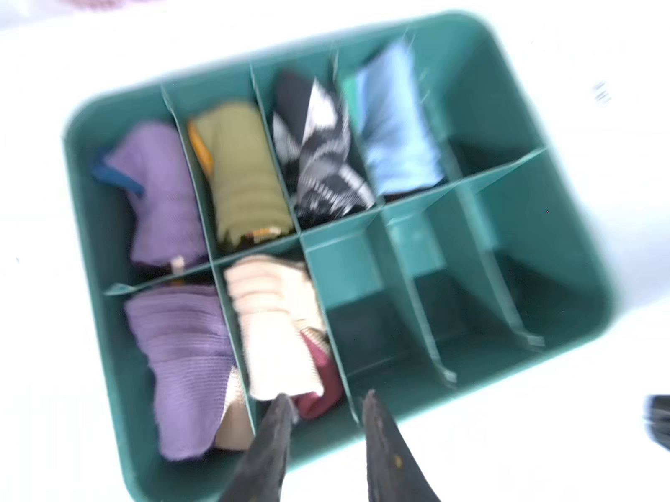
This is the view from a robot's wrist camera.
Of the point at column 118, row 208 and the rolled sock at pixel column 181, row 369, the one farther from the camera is the point at column 118, row 208.
